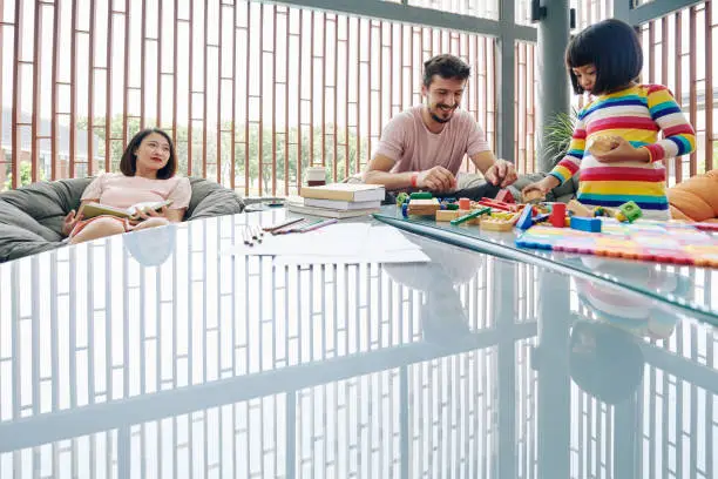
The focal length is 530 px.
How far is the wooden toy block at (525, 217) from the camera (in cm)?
100.3
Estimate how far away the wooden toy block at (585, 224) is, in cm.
91.7
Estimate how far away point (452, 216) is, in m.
1.19
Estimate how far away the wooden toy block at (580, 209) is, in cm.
107.1
